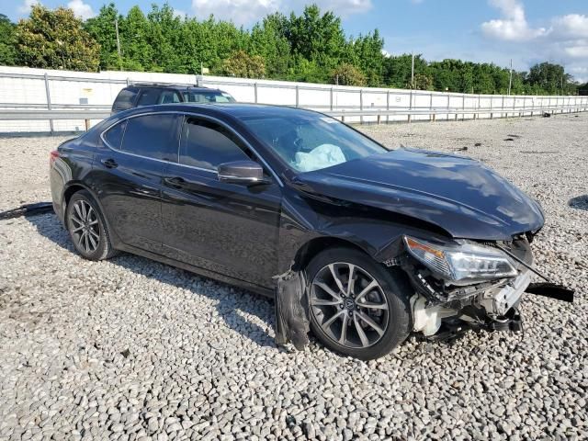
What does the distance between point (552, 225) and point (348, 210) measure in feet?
14.7

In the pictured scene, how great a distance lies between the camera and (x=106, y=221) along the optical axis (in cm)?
476

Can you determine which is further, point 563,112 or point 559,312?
point 563,112

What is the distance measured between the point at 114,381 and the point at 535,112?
62901mm

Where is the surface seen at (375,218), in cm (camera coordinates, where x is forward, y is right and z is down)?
(299, 51, -1)

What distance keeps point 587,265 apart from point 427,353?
260cm

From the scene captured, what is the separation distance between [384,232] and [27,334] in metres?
2.78

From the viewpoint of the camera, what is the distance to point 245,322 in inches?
147

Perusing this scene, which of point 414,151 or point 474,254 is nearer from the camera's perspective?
point 474,254

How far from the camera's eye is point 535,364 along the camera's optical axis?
3.12 m

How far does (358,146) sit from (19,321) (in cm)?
321

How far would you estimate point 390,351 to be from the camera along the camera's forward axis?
3.05 meters

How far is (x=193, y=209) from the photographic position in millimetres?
3928

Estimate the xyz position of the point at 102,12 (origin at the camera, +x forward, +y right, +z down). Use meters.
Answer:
(50.06, -20.11, -21.84)

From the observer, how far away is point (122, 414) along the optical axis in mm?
2688

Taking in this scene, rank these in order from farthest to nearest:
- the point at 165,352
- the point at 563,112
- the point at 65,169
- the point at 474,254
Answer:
1. the point at 563,112
2. the point at 65,169
3. the point at 165,352
4. the point at 474,254

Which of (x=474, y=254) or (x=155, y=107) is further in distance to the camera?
(x=155, y=107)

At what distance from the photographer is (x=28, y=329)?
12.1ft

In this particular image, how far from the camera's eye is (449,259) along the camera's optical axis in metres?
2.73

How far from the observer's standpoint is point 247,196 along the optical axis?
357cm

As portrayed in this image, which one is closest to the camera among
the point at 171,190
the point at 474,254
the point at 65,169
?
the point at 474,254

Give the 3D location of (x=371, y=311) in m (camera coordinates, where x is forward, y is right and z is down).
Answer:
(3.10, 0.50, 0.59)

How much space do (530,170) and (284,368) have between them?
10186 mm
